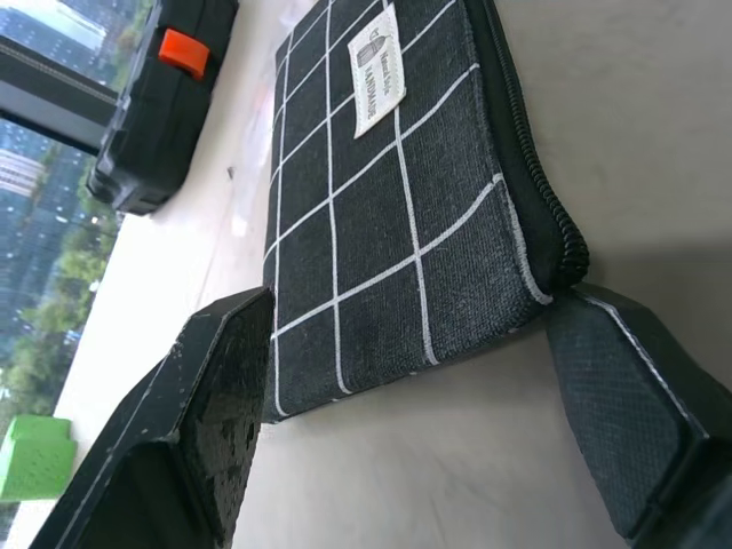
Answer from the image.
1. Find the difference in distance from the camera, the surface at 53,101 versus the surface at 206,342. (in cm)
56.5 centimetres
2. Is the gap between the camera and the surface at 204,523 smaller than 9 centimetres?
yes
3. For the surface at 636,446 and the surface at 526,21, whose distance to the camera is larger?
the surface at 526,21
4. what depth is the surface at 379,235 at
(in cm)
13.4 centimetres
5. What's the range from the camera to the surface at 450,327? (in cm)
10.1 centimetres
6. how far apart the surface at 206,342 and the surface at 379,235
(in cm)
7.4 centimetres
